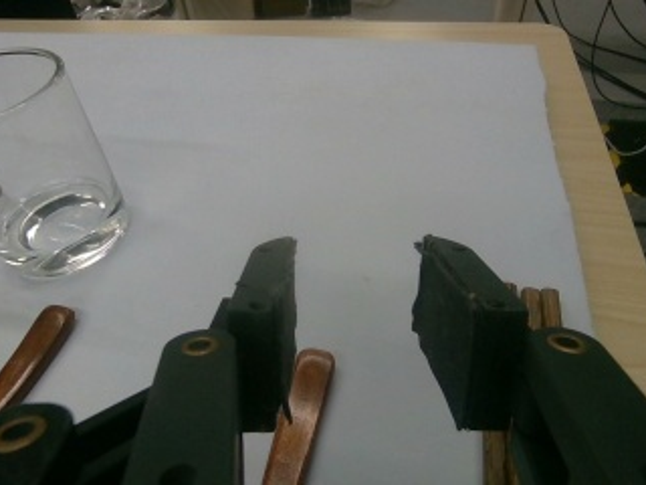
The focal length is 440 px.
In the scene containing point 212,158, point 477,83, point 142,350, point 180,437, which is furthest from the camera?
point 477,83

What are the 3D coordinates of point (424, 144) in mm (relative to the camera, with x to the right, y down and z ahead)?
(62, -60, 267)

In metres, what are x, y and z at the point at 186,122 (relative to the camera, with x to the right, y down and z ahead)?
(-0.095, -0.083, 0.303)

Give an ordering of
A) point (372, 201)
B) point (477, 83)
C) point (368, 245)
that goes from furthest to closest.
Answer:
point (477, 83) > point (372, 201) > point (368, 245)

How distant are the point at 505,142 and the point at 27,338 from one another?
0.27m

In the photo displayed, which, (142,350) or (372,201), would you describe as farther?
(372,201)

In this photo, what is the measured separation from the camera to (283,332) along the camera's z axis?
78 mm

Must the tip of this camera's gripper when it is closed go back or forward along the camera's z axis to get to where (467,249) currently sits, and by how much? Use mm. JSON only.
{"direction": "back", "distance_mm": 19}

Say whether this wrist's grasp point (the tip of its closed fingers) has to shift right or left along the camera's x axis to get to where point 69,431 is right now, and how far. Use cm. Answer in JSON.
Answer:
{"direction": "left", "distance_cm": 4.0}

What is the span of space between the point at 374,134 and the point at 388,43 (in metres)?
0.13

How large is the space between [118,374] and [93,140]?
10.9 centimetres

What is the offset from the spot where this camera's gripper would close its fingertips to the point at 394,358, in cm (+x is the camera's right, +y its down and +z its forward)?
(2.0, 3.9, 6.1)

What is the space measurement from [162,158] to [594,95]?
167.1cm

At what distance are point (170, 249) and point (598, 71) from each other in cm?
187.6

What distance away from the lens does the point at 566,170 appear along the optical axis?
269 millimetres

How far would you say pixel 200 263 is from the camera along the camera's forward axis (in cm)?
21.4

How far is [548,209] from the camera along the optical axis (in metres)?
0.22

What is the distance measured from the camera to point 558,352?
66mm

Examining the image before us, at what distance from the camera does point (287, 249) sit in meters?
0.10

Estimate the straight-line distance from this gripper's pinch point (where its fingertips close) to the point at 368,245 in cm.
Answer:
10.4

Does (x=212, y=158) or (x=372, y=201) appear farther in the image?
(x=212, y=158)

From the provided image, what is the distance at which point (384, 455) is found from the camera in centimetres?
14.9

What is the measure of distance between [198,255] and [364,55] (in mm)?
227

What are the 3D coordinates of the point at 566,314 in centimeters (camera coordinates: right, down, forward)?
(10.1, 3.0, 18.2)

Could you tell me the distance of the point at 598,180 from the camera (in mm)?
261

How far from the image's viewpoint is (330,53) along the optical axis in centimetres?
35.8

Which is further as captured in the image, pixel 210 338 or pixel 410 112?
pixel 410 112
